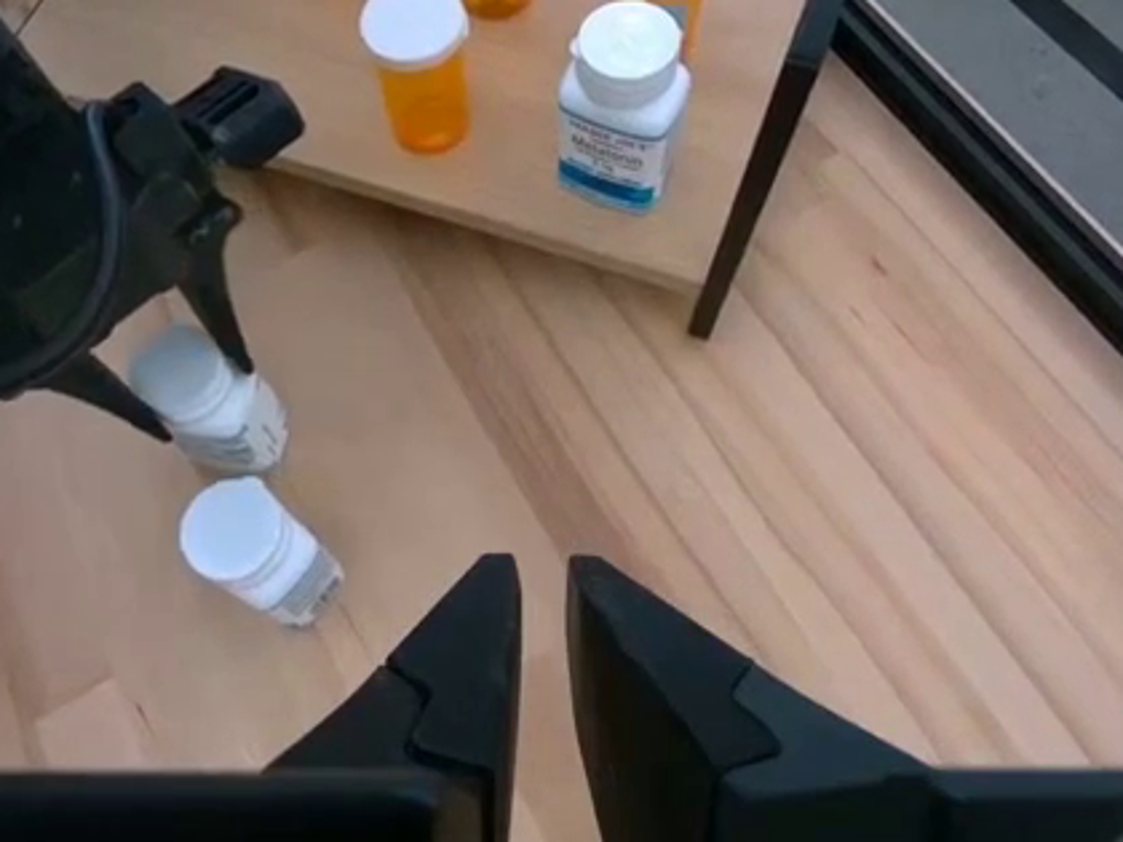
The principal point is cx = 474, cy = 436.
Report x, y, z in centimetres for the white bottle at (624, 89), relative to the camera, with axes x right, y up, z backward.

6.1, 13.2, -33.1

